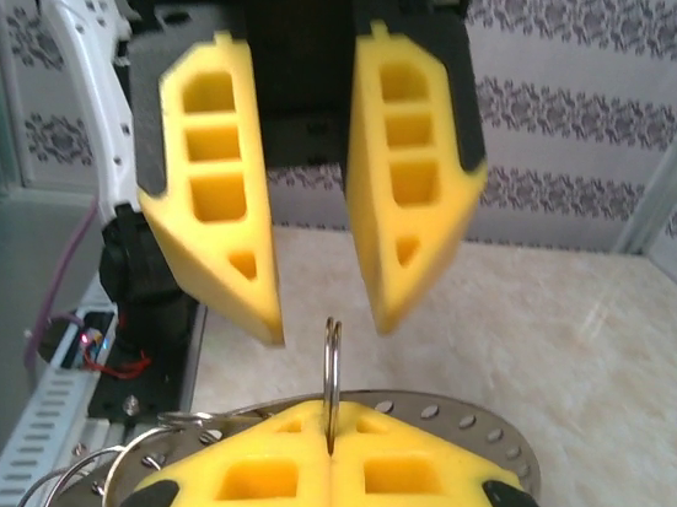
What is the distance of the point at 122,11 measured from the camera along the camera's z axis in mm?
122

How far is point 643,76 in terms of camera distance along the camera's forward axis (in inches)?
28.22

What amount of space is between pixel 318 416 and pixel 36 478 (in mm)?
361

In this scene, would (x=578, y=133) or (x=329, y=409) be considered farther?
(x=578, y=133)

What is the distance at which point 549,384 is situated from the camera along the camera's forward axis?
51.7 centimetres

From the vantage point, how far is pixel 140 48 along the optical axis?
0.348ft

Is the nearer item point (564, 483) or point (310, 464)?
point (310, 464)

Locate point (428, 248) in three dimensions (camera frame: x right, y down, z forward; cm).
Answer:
(1.8, -0.1, 9.9)

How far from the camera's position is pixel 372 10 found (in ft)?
0.371

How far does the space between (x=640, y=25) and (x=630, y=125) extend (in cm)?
15.1

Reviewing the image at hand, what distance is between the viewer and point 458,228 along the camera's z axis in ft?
0.345

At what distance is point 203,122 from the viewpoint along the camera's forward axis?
0.101 meters

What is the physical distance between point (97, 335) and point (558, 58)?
2.269 ft

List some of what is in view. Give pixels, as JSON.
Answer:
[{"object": "flat plate", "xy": [484, 422]}]

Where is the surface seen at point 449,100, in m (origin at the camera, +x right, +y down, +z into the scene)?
(0.025, -0.034, 0.108)

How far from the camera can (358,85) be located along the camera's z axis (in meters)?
0.112

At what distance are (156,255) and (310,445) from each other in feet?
1.119

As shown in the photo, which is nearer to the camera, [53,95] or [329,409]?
[329,409]
